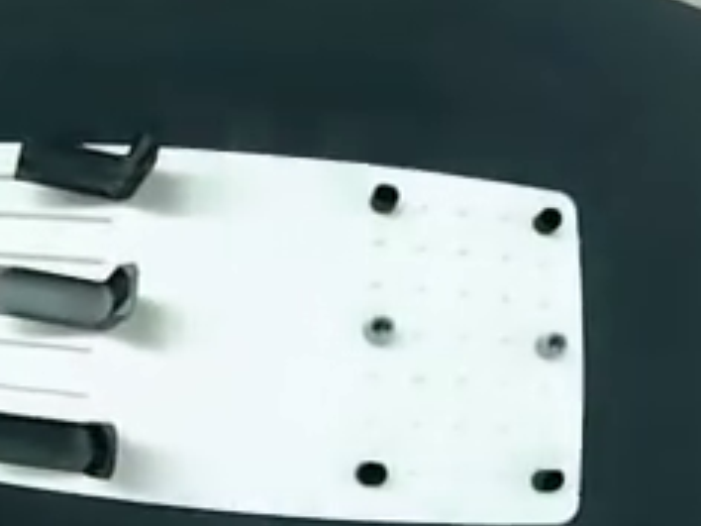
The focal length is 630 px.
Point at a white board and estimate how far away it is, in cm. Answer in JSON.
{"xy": [245, 387], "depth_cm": 26.0}
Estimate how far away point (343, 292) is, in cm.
26.9
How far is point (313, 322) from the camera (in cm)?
26.6
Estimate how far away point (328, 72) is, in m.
0.300
